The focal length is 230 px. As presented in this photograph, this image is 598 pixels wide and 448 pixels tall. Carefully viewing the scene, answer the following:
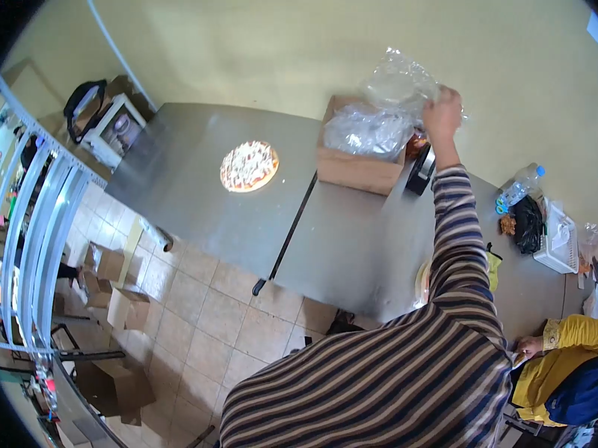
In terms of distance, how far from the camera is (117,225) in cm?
155.0

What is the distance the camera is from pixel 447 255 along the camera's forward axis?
28.9cm

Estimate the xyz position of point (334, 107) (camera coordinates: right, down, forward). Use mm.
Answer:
(102, -355, 624)

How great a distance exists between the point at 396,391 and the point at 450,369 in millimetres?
56

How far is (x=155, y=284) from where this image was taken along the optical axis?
1374 mm

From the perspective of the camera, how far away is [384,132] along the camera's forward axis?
0.52 meters

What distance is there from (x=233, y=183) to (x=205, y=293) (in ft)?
3.11

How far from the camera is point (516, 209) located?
0.59 m

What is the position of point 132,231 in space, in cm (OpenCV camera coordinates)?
(-137.8, 5.7, 152.9)

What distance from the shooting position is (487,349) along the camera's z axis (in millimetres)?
131

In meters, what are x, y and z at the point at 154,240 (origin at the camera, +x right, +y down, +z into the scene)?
(-1.041, 0.117, 1.413)

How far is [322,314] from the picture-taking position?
1222 mm

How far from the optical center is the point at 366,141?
52.9 cm

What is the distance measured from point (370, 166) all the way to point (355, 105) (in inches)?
8.68

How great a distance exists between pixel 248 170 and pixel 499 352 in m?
0.74

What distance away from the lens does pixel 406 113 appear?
55.4 cm
